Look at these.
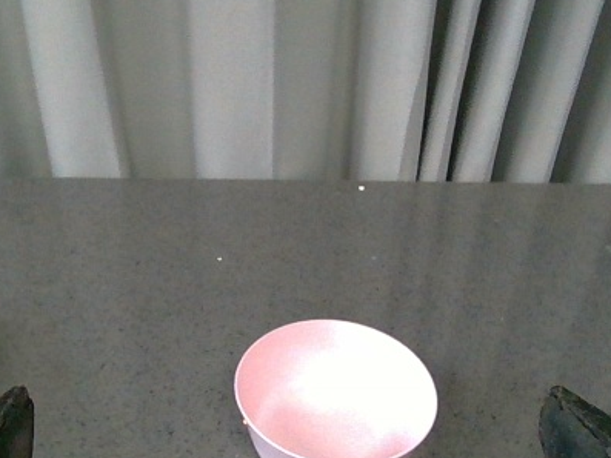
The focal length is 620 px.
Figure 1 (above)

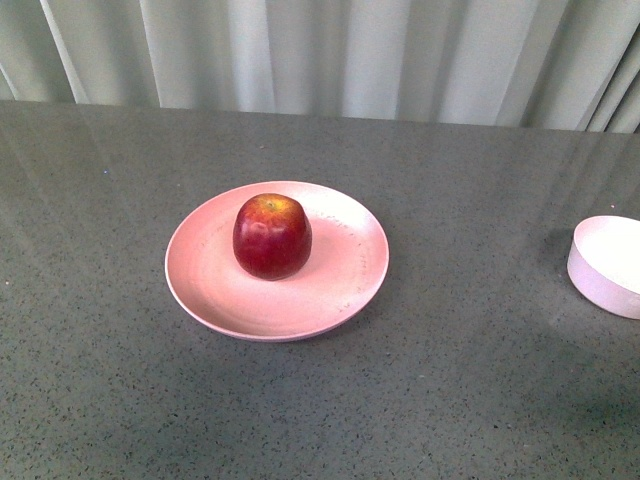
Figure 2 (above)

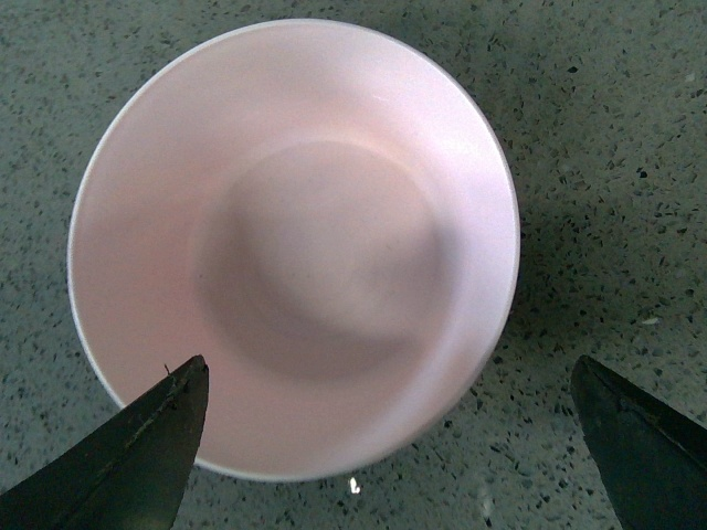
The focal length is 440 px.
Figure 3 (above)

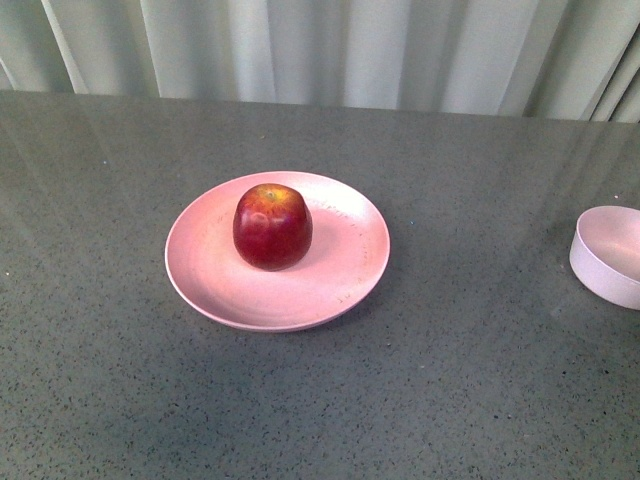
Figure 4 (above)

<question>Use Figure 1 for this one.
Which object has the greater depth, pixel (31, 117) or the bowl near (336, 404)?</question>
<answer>Pixel (31, 117)</answer>
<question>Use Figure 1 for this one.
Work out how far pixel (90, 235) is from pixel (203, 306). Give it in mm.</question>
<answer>168mm</answer>
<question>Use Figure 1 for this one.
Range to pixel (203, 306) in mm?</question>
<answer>507mm</answer>
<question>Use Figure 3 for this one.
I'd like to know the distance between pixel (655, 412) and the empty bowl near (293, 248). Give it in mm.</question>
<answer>111mm</answer>
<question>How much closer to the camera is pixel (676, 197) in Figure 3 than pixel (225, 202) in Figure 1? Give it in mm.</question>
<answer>543mm</answer>
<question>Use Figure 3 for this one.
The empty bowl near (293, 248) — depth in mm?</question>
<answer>153mm</answer>
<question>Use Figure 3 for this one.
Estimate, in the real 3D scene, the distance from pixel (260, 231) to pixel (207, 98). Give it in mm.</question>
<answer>47mm</answer>
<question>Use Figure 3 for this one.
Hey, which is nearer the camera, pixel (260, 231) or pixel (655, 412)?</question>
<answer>Pixel (655, 412)</answer>
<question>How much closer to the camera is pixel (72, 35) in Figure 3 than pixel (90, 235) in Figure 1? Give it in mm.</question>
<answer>410mm</answer>
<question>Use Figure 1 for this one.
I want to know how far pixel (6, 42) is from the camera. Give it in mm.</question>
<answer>659mm</answer>
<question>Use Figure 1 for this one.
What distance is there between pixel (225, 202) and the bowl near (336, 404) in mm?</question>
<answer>317mm</answer>
